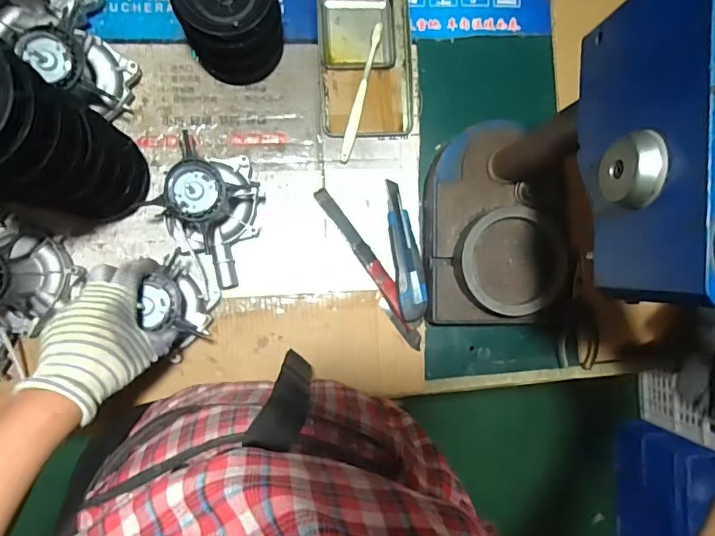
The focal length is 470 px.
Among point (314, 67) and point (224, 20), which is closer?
point (224, 20)

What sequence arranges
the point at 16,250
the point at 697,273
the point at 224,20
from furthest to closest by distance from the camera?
the point at 16,250 > the point at 224,20 > the point at 697,273

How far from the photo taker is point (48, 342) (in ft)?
1.333

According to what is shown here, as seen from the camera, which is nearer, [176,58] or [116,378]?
[116,378]

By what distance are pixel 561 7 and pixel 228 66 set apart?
0.445 m

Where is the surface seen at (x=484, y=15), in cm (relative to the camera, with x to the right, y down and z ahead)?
(17.0, -33.9, 62.8)

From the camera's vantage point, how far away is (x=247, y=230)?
566 millimetres

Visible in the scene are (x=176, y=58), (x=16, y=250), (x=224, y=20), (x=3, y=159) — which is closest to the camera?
(x=3, y=159)

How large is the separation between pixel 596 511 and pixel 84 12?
5.562 feet

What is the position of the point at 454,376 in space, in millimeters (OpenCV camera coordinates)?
(130, 146, 624)

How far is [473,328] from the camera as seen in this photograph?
0.618m

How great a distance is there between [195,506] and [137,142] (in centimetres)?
48.9

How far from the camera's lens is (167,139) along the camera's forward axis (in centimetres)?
58.1

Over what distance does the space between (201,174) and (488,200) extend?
340 millimetres

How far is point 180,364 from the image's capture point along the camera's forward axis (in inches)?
22.52

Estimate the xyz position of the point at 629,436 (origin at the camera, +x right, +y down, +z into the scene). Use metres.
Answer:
(0.775, 0.481, 1.330)

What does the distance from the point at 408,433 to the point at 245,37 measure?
418 mm

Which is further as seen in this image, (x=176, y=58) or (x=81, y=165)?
(x=176, y=58)

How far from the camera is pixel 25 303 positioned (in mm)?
542

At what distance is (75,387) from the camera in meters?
0.383

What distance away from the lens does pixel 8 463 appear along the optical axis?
12.98 inches

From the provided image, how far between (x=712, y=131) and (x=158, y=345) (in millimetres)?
462

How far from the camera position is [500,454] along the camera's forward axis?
1326mm
